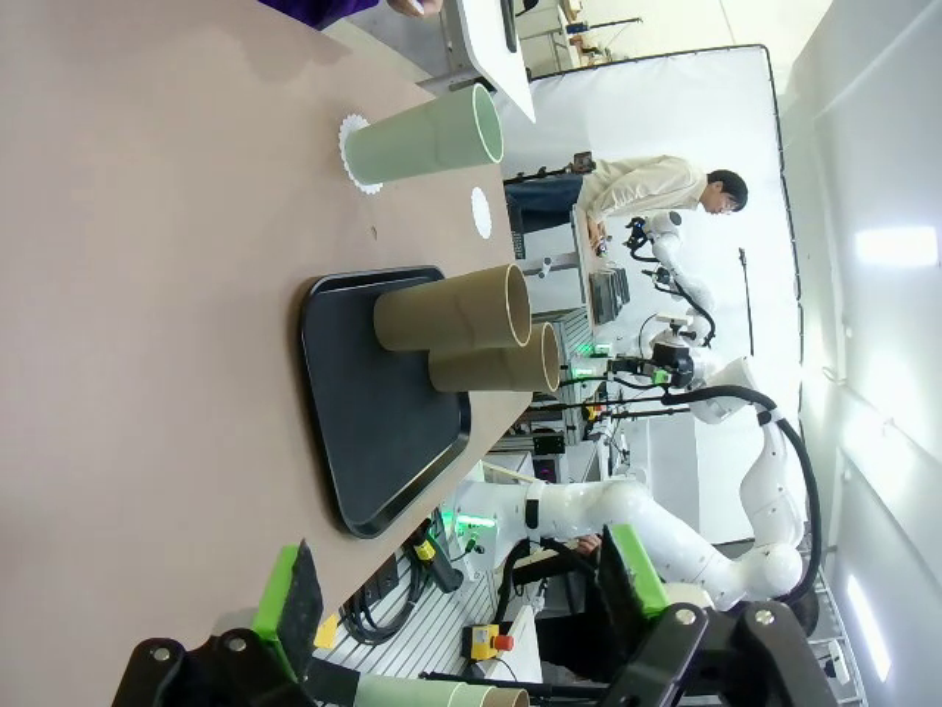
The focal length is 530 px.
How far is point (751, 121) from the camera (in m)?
2.855
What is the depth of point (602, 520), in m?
0.944
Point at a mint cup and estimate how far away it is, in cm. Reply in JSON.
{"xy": [452, 131], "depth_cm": 49.8}
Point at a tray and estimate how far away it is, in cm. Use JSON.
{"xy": [387, 433], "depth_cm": 58.3}
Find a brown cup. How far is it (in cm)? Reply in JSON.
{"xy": [527, 368], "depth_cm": 63.0}
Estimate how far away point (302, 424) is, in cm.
45.3
